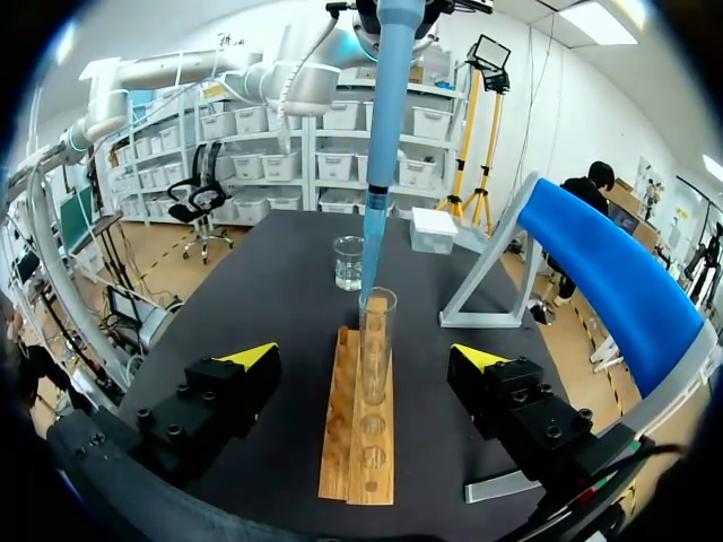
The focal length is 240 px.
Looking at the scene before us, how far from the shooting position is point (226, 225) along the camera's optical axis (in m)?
2.250

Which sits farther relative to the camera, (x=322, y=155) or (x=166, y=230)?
(x=166, y=230)

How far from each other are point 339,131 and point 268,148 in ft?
2.710

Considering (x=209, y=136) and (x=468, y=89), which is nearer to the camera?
(x=468, y=89)

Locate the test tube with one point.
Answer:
[376,333]

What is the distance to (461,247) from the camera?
1.981 feet

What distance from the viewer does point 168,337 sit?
0.958 ft

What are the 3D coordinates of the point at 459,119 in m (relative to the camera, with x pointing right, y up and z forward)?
(0.751, 1.169, 1.568)

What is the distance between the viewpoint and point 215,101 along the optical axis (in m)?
1.423

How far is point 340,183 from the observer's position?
1.830 m

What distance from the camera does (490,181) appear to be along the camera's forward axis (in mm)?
2105

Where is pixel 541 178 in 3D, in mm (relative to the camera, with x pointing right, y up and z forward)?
(218, 105, 224)

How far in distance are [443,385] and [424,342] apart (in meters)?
0.080

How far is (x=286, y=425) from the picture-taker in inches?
8.87

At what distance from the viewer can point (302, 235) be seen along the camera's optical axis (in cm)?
60.3

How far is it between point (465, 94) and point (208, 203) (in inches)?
83.48

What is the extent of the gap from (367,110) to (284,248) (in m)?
1.466

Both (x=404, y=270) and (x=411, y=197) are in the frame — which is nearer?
(x=404, y=270)
